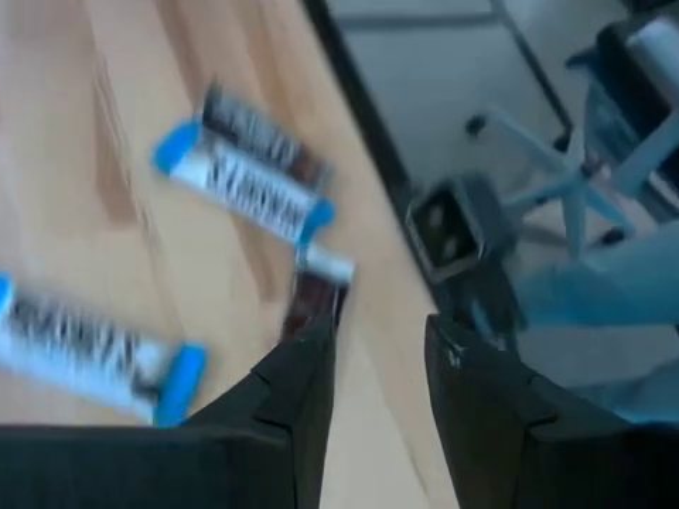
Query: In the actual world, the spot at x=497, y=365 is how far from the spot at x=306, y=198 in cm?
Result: approx 19.1 centimetres
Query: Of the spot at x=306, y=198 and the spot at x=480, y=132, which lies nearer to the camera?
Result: The spot at x=306, y=198 is closer.
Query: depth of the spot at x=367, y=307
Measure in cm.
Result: The spot at x=367, y=307 sits about 24.7 centimetres away.
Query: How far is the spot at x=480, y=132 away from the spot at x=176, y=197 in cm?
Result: Roughly 151.8 centimetres in a straight line.
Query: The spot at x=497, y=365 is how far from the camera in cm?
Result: The depth is 7.7 centimetres.
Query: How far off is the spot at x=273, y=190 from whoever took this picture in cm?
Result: Close to 24.9 centimetres.
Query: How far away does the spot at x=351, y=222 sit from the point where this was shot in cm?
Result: That's 26.3 centimetres.
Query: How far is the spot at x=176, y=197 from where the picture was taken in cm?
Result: 23.1 centimetres from the camera.
